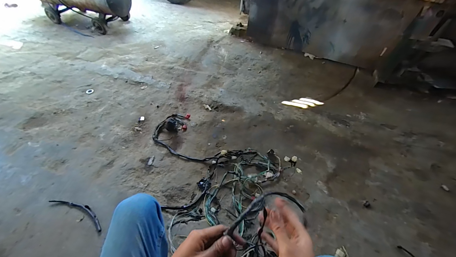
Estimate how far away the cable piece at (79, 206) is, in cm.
78.7
